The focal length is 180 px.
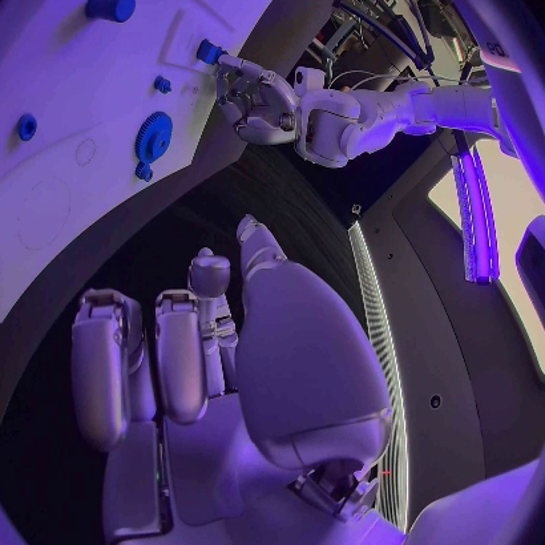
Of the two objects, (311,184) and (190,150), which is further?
(311,184)

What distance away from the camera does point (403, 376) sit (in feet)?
3.981

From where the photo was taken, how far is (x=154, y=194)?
29.5 centimetres

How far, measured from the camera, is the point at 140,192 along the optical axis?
24.5cm

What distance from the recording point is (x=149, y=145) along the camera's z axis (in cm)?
17.2

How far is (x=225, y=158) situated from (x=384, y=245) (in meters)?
2.368

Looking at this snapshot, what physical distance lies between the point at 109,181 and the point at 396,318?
6.825 ft

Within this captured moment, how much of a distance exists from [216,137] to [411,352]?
182.2 cm

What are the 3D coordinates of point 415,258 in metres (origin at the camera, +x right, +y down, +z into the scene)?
(1.638, -0.151, 1.710)

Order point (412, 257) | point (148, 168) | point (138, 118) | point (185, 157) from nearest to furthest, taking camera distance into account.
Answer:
point (138, 118)
point (148, 168)
point (185, 157)
point (412, 257)

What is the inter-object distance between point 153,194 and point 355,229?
3.137m

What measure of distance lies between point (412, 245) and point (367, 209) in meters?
1.249

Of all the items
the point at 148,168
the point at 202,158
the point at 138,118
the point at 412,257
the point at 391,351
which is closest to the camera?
the point at 138,118

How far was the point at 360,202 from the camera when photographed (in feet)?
9.416

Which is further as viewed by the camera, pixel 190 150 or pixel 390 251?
pixel 390 251

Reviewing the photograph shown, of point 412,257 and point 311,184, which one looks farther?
point 311,184

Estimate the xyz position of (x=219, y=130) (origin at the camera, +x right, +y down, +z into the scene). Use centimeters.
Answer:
(-12.5, -28.8, 39.0)

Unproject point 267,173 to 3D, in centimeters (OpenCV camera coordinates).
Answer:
(-3.5, -78.9, 169.7)

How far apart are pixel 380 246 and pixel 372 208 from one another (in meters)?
0.907

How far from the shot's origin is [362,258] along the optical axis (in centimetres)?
245.9

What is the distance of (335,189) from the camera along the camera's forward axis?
280.4cm

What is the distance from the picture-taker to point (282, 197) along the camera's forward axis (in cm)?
165.1

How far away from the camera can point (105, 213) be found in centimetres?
17.0
